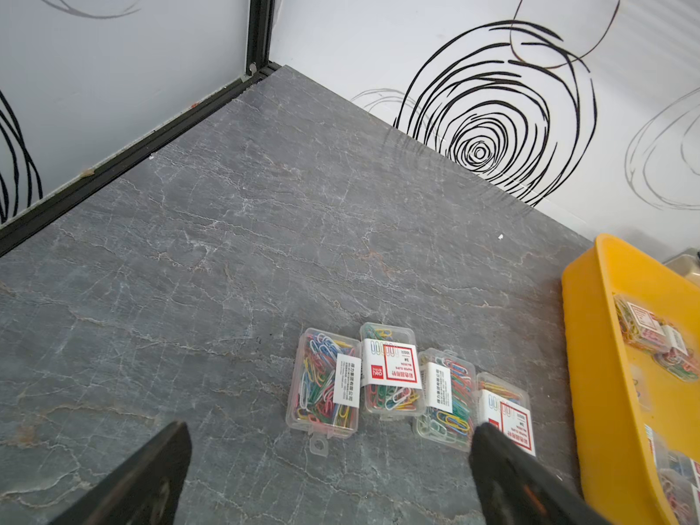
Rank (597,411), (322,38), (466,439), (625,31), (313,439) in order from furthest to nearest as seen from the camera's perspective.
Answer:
(322,38), (625,31), (597,411), (466,439), (313,439)

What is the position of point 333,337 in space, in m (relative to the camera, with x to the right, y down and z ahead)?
(-0.015, 0.058, 0.243)

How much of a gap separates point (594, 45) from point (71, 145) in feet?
2.18

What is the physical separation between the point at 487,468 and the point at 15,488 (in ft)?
0.79

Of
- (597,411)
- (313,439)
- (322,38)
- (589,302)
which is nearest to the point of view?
(313,439)

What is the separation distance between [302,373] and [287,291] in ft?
0.27

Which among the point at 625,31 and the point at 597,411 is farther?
the point at 625,31

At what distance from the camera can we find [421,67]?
0.50 m

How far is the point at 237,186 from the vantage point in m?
0.33

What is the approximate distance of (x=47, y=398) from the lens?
17.3 centimetres

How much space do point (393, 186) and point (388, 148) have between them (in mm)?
86

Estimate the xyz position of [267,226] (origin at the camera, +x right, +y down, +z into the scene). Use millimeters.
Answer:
(-90, -35, 309)

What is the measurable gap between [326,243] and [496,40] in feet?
1.32

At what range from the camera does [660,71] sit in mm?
431

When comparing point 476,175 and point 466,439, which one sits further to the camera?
point 476,175

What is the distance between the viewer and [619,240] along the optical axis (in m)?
0.42

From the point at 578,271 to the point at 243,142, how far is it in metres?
0.46

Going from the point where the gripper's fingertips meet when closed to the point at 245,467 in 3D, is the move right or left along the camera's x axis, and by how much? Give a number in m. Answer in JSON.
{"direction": "left", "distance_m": 0.065}

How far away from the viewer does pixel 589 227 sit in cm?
58.7

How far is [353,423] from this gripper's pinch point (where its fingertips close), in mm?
133

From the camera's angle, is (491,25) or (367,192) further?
(491,25)

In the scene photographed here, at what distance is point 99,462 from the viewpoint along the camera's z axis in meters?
0.17

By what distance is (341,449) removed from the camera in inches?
8.73

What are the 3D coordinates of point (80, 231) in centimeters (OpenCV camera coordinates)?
(-22.9, -2.4, 23.4)

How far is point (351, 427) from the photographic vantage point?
212mm

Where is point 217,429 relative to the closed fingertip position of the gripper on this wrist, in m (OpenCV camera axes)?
(-0.087, 0.058, 0.104)

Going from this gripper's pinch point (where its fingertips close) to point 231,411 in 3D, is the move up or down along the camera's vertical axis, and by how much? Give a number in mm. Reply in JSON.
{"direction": "down", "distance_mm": 50}
